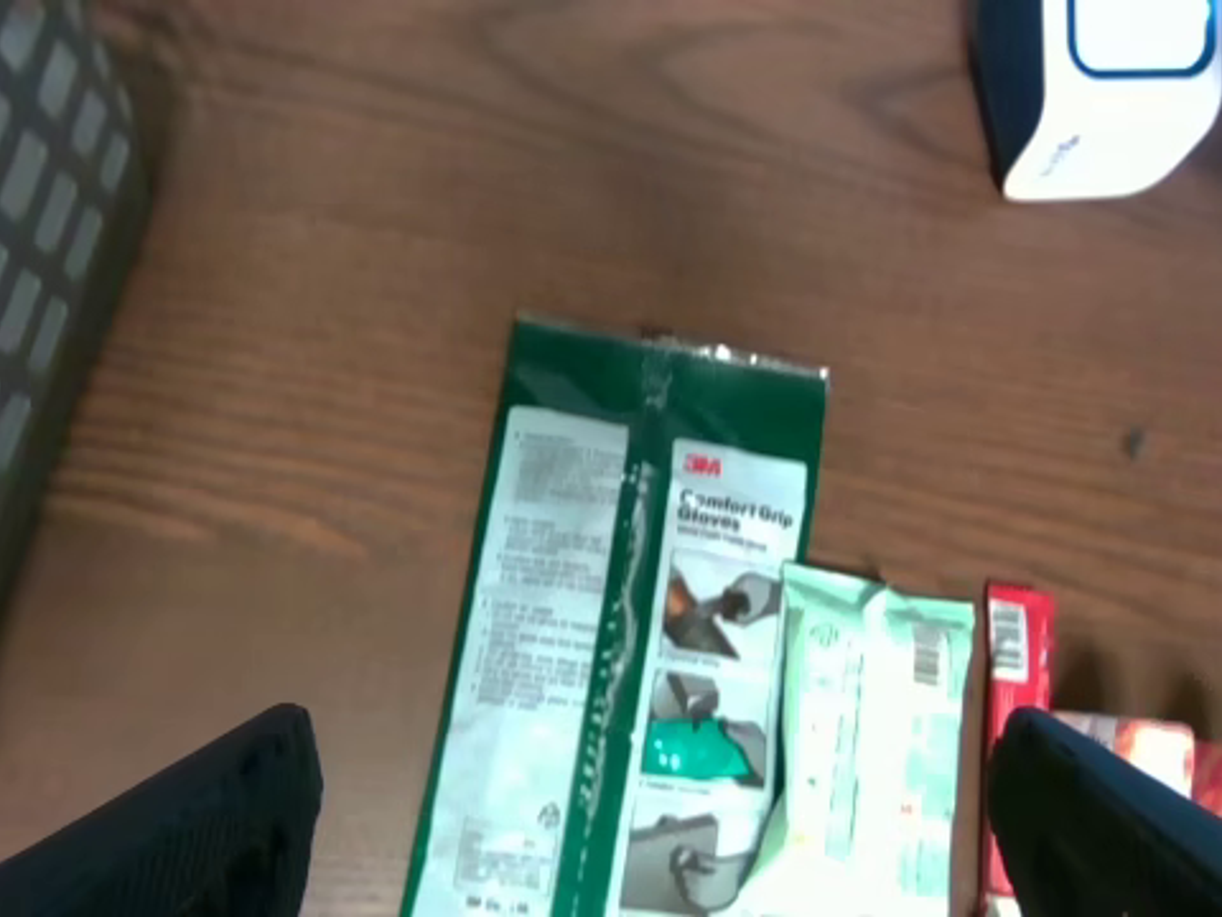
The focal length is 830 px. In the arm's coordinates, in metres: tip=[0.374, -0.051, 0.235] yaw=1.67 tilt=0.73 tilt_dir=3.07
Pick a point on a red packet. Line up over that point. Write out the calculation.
Red packet: at (1017, 607)
Going straight down, the gripper lands at: (554, 700)
Offset right in the image ≈ 0.198 m
Offset up in the image ≈ 0.039 m
Image right, in the arm's axes = (cos(yaw), sin(yaw)) = (cos(1.67), sin(1.67)) = (-0.099, 0.995)
Image up, in the arm's axes = (-sin(yaw), cos(yaw)) = (-0.995, -0.099)
Move = offset right * image right + offset up * image up = 0.198 * (-0.099, 0.995) + 0.039 * (-0.995, -0.099) = (-0.058, 0.193) m
Goal = tip + move = (0.374, -0.051) + (-0.058, 0.193) = (0.316, 0.142) m
Length of the move = sqrt((-0.058)^2 + 0.193^2) = 0.202 m
Lined up already (within 0.02 m)? 0.202 >= 0.02, so no
